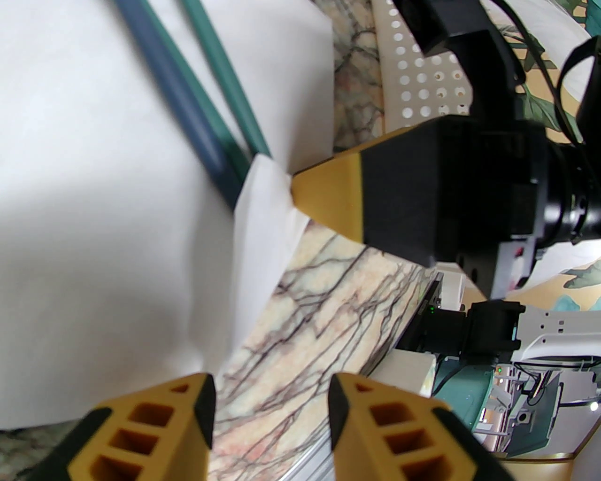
Can you tell how far the point at (302,458) is from the camera?
0.178 metres
Camera-to-point at (336,185) range?
0.121 metres
Can you tell how far the point at (235,199) is from the camera?
0.116 metres
